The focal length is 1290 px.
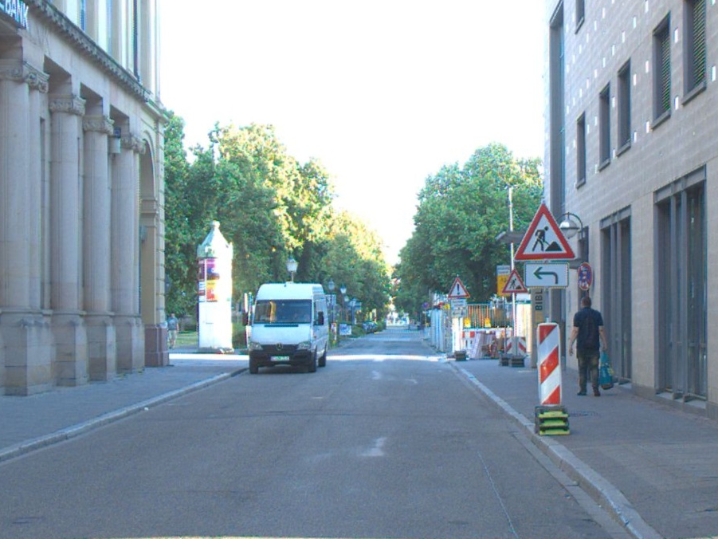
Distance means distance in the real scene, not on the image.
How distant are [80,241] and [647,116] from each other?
12.5 metres

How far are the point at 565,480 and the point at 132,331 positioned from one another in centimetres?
2201

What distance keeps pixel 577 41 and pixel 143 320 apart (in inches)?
582

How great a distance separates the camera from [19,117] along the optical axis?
24.3m

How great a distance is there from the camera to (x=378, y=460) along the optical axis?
1401 cm

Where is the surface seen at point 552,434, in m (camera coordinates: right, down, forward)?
(2.52, 2.04, 16.54)

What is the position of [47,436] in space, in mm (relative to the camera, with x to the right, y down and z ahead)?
(-4178, 2137, 17444)

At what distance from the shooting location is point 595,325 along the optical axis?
2382 cm

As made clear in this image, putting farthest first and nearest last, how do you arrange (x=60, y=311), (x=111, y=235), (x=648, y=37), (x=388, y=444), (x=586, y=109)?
(x=111, y=235) > (x=586, y=109) > (x=60, y=311) > (x=648, y=37) > (x=388, y=444)

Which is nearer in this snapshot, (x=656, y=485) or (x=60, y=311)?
(x=656, y=485)

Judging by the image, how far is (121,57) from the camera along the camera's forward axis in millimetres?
33295

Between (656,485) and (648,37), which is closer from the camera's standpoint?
(656,485)

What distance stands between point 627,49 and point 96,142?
12.9 metres

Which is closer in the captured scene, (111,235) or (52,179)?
(52,179)

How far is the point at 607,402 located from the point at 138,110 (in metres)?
17.2

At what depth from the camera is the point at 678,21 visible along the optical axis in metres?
20.0

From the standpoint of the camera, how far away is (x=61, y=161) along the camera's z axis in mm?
27795

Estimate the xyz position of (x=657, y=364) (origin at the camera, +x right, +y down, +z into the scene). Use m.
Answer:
(5.07, 1.54, 21.64)

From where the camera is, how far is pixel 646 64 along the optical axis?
22494 millimetres

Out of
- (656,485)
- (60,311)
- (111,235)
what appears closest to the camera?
(656,485)

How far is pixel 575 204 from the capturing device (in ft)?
105

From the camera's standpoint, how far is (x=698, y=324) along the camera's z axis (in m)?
19.4

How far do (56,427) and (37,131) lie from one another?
8.13 metres
